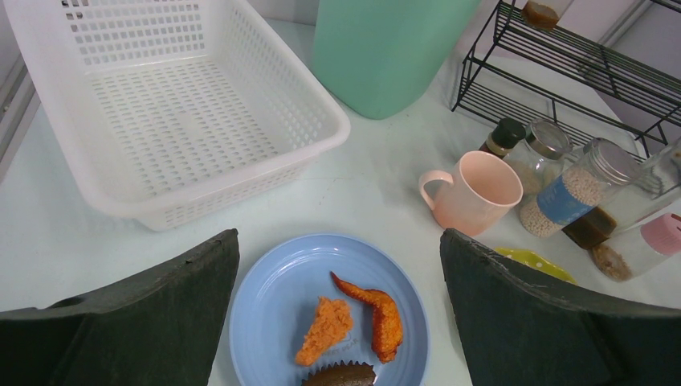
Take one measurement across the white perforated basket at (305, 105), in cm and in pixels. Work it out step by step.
Actual size: about 27.1 cm
Edges: (52, 129), (279, 37)
Size in pixels = sqrt((279 - 52)^2 + (129 - 37)^2) = 245 px
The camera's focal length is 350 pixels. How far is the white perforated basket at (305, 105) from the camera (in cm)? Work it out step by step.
Distance from the camera = focal length * actual size / size in pixels = 350 * 27.1 / 245 = 38.7 cm
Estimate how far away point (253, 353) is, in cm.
31.4
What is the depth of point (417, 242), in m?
0.451
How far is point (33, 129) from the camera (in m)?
0.402
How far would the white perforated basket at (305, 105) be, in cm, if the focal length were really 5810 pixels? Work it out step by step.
Distance from the camera = focal length * actual size / size in pixels = 5810 * 27.1 / 245 = 642.7 cm
